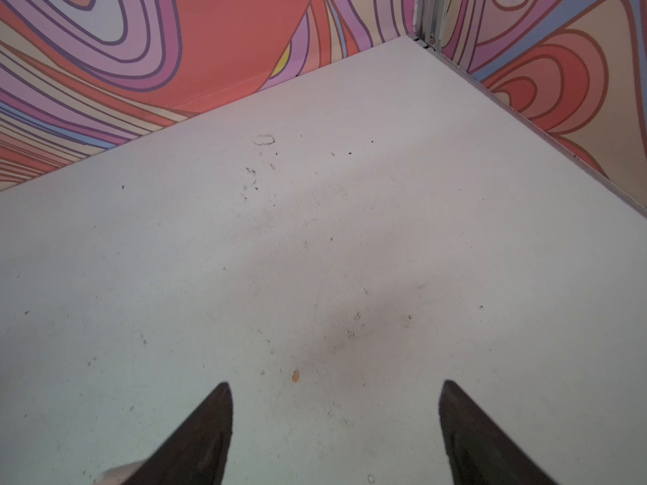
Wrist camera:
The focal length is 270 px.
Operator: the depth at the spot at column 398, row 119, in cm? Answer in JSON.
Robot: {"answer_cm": 33.6}
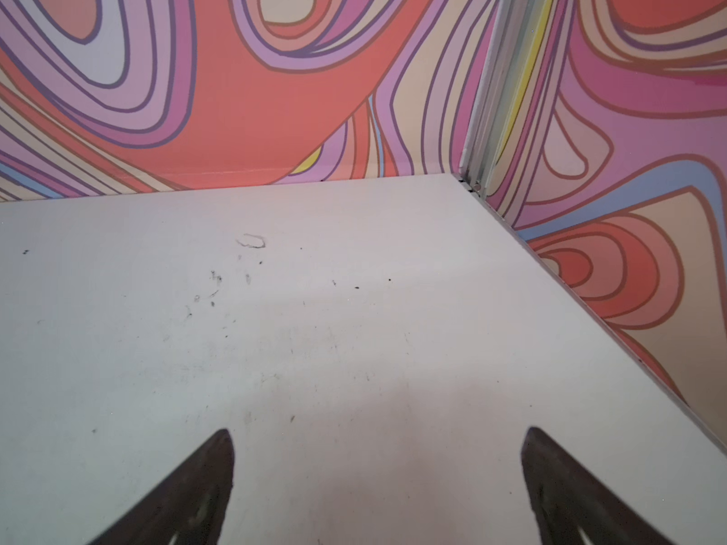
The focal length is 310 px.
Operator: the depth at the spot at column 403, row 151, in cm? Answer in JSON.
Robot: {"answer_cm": 44.4}
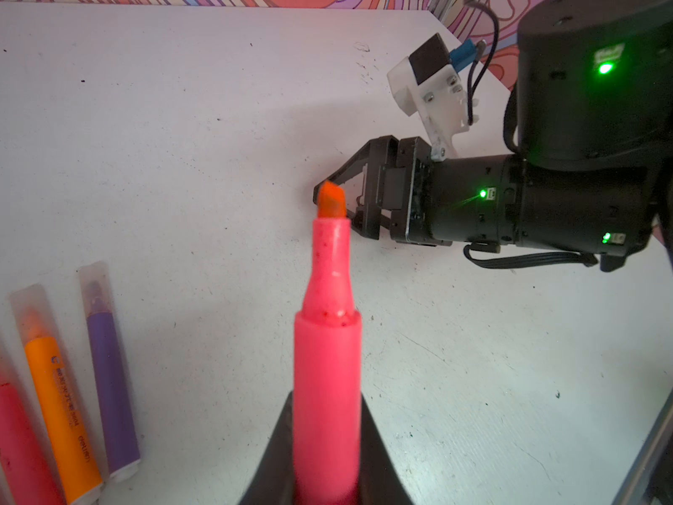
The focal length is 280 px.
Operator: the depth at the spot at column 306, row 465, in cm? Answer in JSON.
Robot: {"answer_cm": 5.6}
